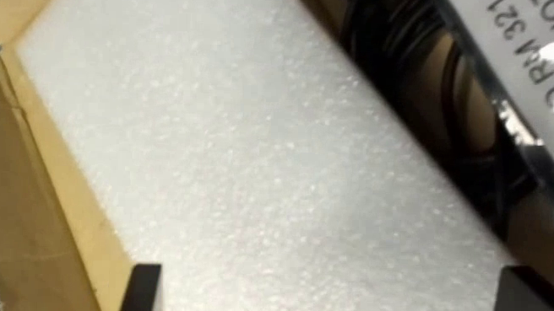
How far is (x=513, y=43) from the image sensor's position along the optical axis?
170mm

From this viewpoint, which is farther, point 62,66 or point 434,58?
point 62,66

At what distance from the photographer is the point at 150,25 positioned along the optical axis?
266mm

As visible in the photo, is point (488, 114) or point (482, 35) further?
point (488, 114)

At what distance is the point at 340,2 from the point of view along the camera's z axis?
257 mm

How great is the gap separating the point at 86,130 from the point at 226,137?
0.07m

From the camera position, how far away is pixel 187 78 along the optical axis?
0.846 ft

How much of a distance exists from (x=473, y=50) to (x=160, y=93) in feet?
0.43

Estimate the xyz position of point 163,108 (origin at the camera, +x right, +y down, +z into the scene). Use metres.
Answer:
(-0.048, -0.020, 0.262)

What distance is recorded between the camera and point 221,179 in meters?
0.25

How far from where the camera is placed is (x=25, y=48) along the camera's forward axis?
0.29 m

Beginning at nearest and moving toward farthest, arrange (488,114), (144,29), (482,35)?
(482,35)
(488,114)
(144,29)

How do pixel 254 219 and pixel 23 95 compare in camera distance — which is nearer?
pixel 254 219

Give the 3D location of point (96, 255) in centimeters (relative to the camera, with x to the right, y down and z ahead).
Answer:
(-8.3, 4.6, 27.6)

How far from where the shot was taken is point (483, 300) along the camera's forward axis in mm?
201

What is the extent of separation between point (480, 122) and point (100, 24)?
164 mm

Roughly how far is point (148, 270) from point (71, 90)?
6.34 inches

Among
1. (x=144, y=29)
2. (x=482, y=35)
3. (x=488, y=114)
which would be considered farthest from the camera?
(x=144, y=29)

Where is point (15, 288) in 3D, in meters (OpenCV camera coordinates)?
(-0.116, 0.059, 0.261)

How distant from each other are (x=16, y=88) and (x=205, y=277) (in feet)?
0.45

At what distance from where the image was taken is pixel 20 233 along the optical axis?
271mm

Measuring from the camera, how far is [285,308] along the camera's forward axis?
0.23 m
